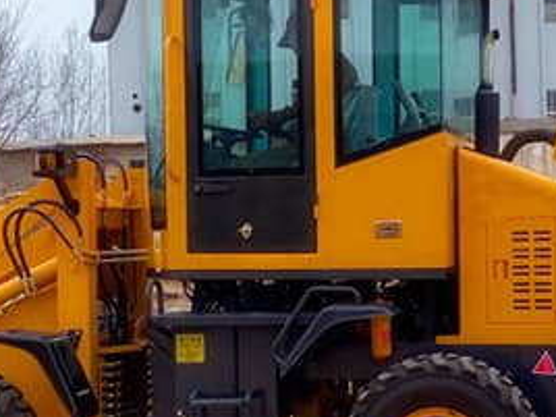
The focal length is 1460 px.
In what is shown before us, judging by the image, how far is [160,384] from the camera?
6893 mm

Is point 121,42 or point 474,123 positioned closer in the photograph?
point 474,123

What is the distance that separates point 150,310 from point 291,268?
0.84 meters

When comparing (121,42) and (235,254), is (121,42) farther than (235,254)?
Yes

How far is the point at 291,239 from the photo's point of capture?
6.66m

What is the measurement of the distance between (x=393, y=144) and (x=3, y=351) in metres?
2.17

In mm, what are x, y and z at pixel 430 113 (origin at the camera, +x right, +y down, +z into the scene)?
(697, -436, 6665)

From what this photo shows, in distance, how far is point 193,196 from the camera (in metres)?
6.77

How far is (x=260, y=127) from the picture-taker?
6.73 m

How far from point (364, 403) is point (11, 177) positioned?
37.7ft

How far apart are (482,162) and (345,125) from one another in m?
0.64

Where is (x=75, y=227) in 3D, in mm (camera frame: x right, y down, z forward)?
(-971, 90, 7060)

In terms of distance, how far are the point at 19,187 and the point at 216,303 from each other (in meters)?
10.6

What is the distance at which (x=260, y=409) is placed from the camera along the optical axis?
674cm

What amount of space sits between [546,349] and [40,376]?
2.42 m

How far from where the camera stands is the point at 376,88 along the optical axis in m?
6.64

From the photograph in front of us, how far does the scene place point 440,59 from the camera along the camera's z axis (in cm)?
674

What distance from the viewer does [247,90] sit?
675 cm

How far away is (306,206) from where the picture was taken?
21.8ft

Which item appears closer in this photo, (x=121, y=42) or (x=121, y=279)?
(x=121, y=279)

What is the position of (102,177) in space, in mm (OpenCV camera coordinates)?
(-864, -153, 7247)
